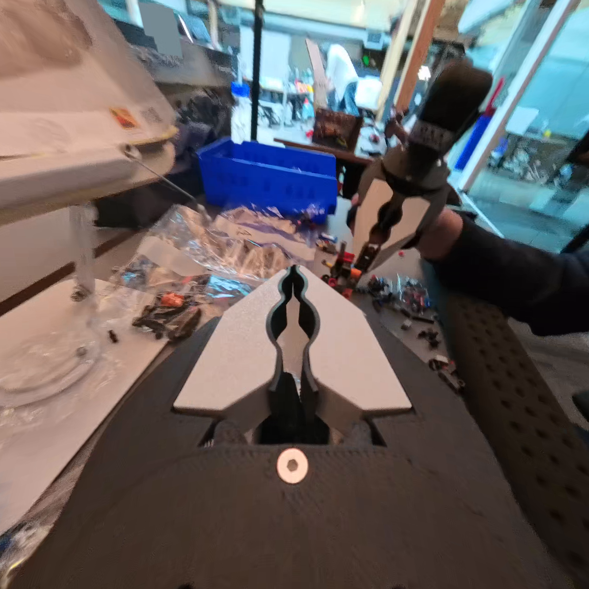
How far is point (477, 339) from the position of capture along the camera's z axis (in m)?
0.312

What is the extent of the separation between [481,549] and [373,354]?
0.045 metres

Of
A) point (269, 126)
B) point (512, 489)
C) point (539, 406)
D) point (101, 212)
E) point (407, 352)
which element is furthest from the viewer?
point (269, 126)

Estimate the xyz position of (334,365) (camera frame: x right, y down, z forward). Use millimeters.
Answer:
(12, 21, 75)

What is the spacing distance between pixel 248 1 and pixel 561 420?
19.980 ft

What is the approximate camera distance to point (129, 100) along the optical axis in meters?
0.199

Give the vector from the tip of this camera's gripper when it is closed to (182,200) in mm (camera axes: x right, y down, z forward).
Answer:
(-238, -184, 373)

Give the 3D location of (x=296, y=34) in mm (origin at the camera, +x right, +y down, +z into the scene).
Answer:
(28, -4345, 4130)

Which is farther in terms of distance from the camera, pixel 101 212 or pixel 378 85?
pixel 378 85

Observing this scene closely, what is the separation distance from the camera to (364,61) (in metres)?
4.671

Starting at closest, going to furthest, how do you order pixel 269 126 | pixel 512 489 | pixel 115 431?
pixel 115 431, pixel 512 489, pixel 269 126

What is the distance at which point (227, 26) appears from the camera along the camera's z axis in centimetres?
379.1

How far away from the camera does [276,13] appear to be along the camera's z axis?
159.06 inches

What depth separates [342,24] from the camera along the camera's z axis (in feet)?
13.934

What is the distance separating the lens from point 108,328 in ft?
0.857

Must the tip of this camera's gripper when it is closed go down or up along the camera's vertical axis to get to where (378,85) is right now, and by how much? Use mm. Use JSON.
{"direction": "up", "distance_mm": 4017}

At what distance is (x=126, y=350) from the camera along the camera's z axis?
24.9cm

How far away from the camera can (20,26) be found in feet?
0.513

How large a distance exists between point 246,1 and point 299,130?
4.025m

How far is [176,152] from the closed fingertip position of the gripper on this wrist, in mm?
461

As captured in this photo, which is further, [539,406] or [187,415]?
[539,406]

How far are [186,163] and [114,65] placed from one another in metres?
0.333

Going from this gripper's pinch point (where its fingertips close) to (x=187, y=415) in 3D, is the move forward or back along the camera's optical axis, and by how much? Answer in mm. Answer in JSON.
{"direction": "back", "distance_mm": 89}

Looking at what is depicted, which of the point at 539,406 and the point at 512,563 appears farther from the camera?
the point at 539,406

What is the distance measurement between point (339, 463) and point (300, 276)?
84mm

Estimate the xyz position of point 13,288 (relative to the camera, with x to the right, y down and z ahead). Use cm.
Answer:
(-33.3, -0.7, 29.2)

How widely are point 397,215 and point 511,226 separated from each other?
3736mm
